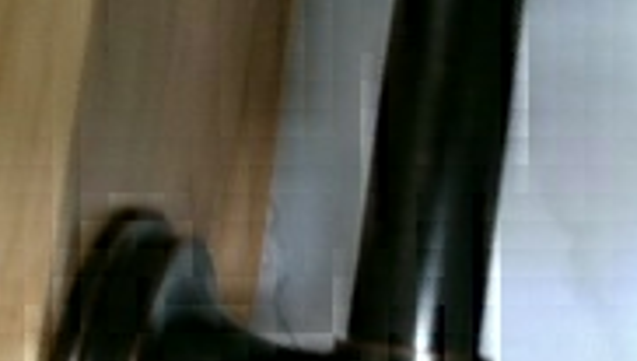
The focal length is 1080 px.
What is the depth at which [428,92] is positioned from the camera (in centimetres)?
15.2

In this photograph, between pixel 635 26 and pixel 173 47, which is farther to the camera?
pixel 635 26

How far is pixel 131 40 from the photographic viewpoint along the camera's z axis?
14.1cm

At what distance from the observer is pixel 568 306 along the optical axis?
241mm

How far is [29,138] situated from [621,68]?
0.160m

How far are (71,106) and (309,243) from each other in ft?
0.428

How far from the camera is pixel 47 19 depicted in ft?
0.407

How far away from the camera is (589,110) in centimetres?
24.5

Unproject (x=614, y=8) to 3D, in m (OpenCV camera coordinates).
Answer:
(0.068, -0.039, 0.247)

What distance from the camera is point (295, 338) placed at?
24.6 centimetres

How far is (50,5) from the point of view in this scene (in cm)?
12.4

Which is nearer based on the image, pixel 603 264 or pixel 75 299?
pixel 75 299

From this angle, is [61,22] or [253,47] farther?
[253,47]

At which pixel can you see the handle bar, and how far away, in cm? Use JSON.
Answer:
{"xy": [428, 240], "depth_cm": 15.1}

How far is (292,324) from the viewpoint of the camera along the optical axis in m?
0.247

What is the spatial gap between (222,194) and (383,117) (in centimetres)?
5.6

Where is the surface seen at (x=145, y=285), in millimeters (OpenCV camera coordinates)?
(-23, 14, 145)

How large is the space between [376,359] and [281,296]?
0.322 feet
